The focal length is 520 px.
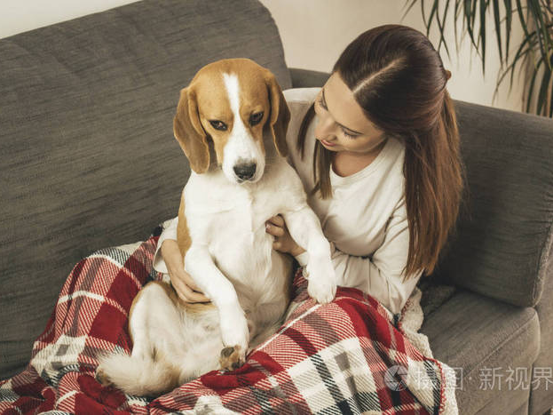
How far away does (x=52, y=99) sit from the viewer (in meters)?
1.43

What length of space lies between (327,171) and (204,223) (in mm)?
383

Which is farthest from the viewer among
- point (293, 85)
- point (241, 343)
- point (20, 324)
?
point (293, 85)

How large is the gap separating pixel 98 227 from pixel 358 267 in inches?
29.4

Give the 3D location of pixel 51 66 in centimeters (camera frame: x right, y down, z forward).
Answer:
(-64, -40, 146)

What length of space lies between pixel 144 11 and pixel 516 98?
105 inches

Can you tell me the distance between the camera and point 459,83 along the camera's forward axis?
3114mm

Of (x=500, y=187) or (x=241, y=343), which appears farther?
(x=500, y=187)

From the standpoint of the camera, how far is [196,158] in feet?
4.05

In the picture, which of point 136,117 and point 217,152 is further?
point 136,117

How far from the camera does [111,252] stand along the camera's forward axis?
1.45 metres

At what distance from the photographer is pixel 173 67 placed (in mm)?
1629

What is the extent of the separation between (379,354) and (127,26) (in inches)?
48.6

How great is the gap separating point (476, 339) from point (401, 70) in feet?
2.47

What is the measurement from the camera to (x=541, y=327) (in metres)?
1.59

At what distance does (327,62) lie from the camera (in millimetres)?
2564

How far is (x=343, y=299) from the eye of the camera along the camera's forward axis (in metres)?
1.22

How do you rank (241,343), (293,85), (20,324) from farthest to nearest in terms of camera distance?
(293,85) > (20,324) > (241,343)

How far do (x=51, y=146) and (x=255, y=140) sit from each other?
60cm

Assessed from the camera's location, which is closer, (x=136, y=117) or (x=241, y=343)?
(x=241, y=343)

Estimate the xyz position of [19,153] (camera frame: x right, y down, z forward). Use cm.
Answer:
(-67, -14, 136)

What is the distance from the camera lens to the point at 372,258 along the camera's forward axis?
1.52m

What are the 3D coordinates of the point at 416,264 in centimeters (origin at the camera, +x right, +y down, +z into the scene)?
(38, 15, 140)
